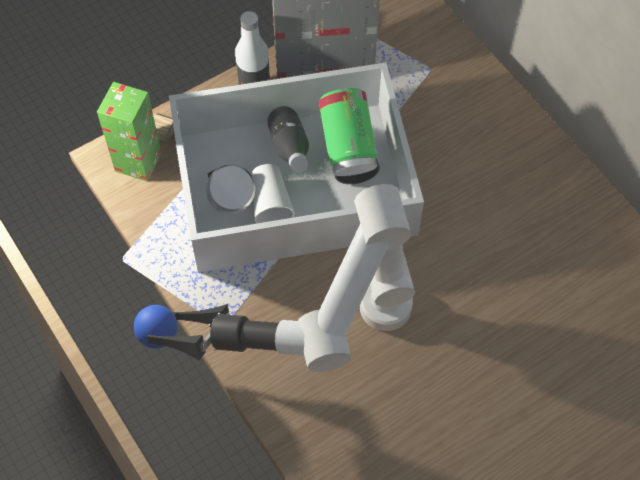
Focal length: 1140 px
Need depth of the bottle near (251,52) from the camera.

2.03 meters

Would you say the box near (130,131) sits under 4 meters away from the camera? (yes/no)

Yes

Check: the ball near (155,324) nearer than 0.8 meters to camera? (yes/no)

No

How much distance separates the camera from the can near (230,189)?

1.99 meters

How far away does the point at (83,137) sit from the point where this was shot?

3.14 meters

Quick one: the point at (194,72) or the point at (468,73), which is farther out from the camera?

The point at (194,72)

